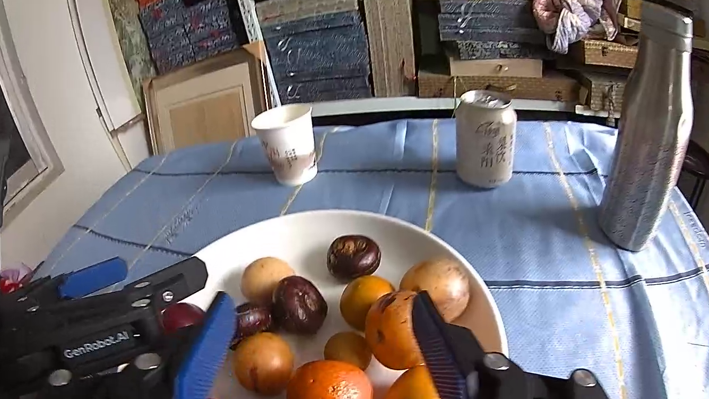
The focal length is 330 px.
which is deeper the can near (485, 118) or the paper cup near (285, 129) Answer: I'd go with the paper cup.
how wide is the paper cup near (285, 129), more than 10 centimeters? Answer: no
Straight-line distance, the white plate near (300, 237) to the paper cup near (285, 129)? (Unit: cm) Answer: Straight line: 13.2 centimeters.
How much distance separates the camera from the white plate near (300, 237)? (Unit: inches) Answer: That's 11.0 inches.
